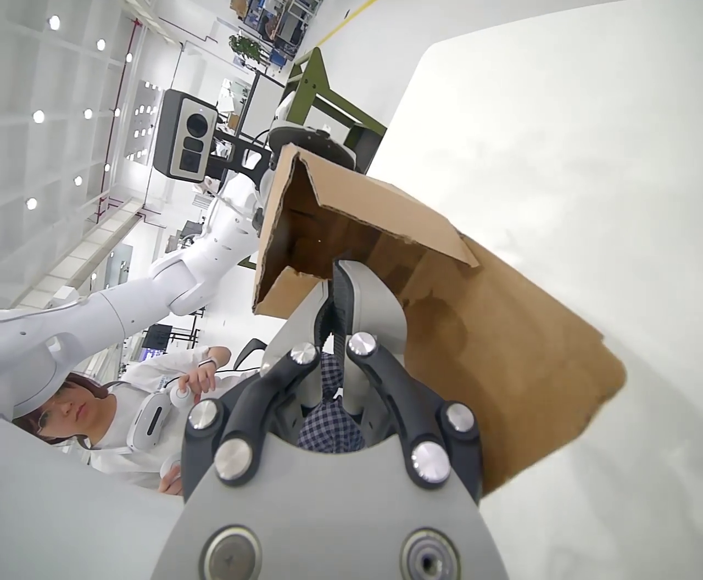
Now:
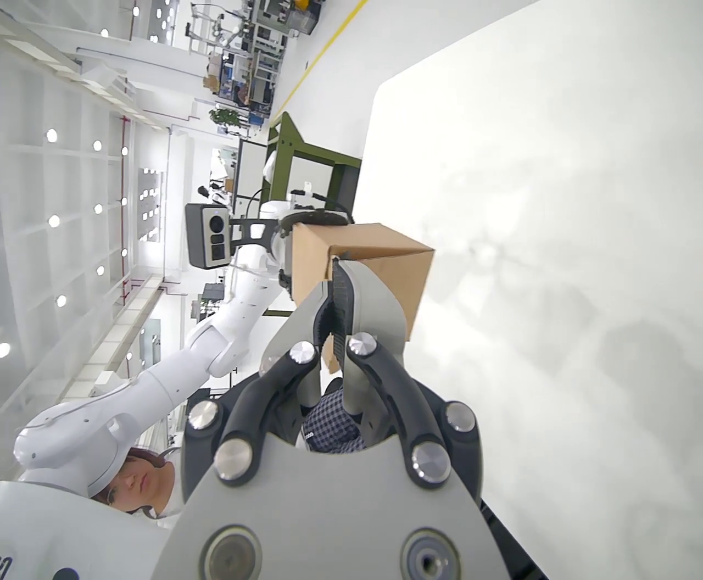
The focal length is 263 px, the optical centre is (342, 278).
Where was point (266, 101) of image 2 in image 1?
[293, 42]
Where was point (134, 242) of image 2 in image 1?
[119, 159]
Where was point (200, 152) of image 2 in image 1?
[209, 78]
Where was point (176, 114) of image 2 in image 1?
[193, 30]
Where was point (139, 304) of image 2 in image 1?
[113, 226]
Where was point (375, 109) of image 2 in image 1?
[418, 69]
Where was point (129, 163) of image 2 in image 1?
[131, 72]
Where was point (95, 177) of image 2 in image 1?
[92, 78]
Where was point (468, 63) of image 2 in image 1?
[539, 42]
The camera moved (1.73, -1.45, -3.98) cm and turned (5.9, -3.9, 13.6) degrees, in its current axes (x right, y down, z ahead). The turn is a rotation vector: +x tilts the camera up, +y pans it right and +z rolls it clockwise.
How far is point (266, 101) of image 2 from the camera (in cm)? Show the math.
Same point in image 1: (293, 42)
Lens distortion: too large to triangulate
Estimated depth ≈ 385.9 cm
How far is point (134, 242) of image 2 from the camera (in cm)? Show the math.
Same point in image 1: (119, 159)
Lens distortion: too large to triangulate
Estimated depth ≈ 544.1 cm
